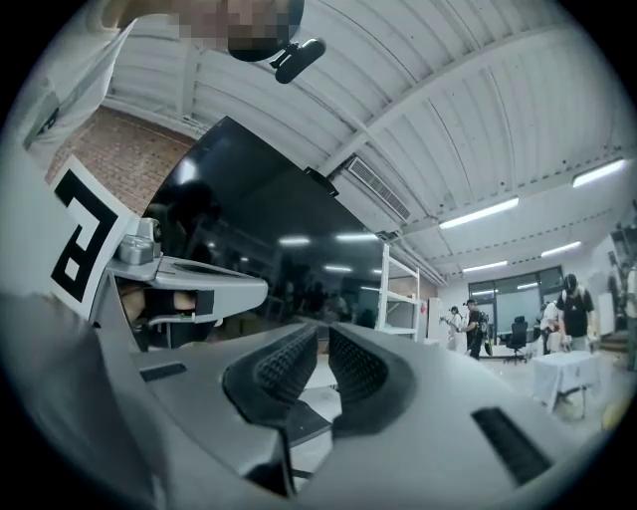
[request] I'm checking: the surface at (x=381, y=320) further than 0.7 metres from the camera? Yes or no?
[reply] yes
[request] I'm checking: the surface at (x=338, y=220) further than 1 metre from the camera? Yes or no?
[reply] no
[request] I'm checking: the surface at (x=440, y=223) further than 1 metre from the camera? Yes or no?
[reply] yes
